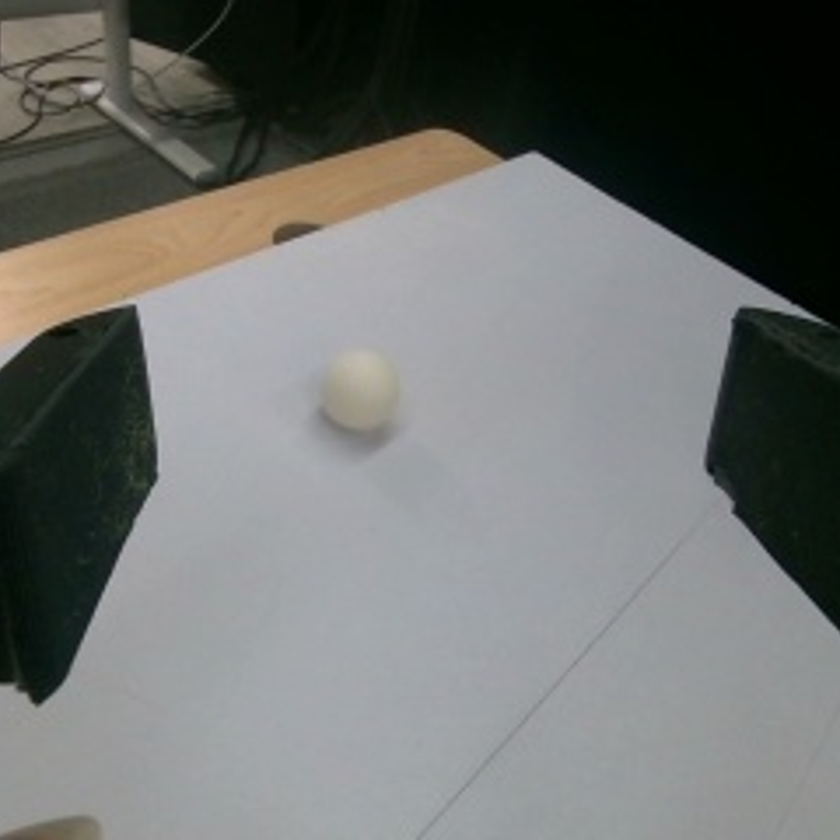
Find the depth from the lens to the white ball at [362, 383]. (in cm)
36.5 cm
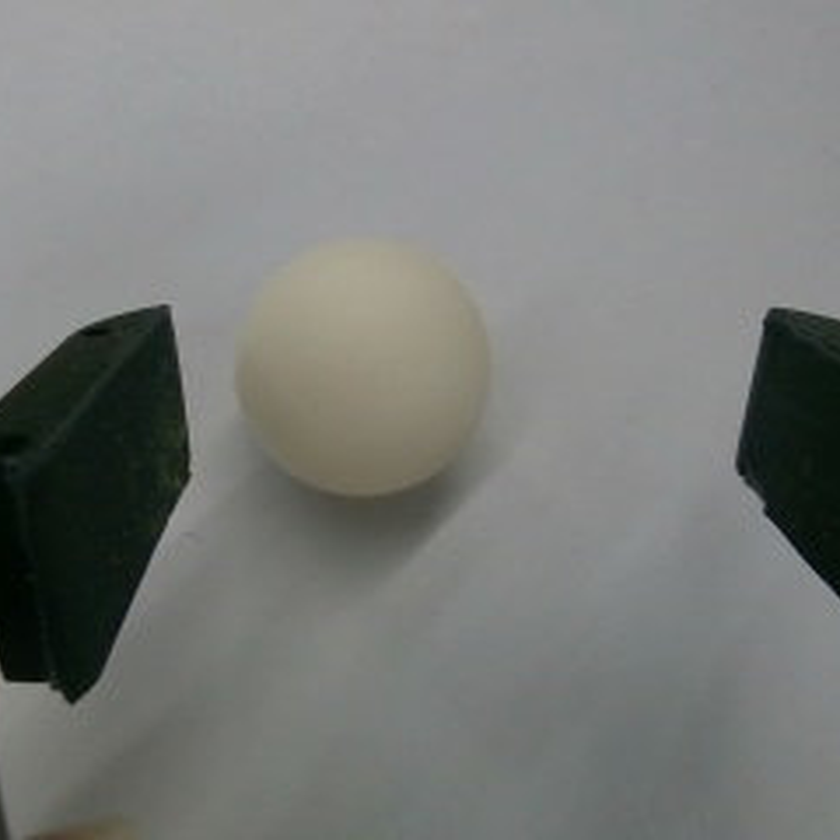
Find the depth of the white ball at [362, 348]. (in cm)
10.5 cm
